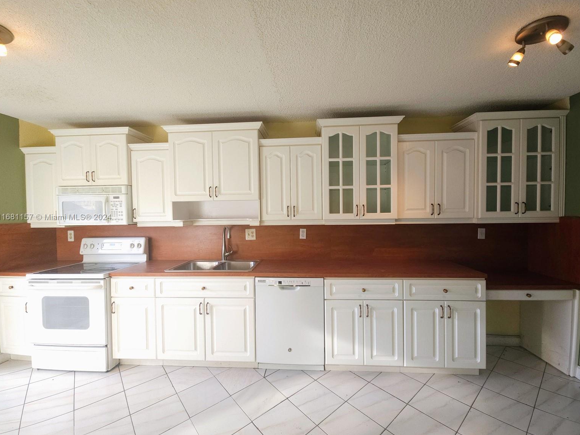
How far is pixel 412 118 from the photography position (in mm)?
2719

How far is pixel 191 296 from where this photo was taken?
7.72 feet

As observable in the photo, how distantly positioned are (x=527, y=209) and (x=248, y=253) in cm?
274

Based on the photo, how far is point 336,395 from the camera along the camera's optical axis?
1993mm

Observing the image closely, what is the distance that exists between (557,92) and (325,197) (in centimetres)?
209

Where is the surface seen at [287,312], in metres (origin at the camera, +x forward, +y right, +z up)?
(2.27, -0.02, -0.84)

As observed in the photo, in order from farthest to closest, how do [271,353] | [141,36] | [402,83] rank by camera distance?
1. [271,353]
2. [402,83]
3. [141,36]

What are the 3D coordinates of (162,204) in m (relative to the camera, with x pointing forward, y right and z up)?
(2.65, -1.30, 0.13)

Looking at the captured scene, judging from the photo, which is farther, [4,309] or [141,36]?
[4,309]

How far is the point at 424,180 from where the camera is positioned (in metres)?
2.43

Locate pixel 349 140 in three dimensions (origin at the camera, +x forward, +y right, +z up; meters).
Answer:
(2.46, 0.58, 0.74)

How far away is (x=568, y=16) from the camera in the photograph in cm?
127

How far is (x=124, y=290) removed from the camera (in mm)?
2392

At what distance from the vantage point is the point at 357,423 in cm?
172

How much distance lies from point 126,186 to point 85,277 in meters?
0.91

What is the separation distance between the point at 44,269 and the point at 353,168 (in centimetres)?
315

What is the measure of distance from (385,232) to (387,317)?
35.9 inches

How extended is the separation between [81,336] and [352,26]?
10.5ft

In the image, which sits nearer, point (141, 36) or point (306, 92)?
point (141, 36)

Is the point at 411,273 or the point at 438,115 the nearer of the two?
the point at 411,273

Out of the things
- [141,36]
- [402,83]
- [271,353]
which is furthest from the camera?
[271,353]

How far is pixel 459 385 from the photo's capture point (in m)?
2.09

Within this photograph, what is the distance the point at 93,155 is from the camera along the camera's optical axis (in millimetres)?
2647
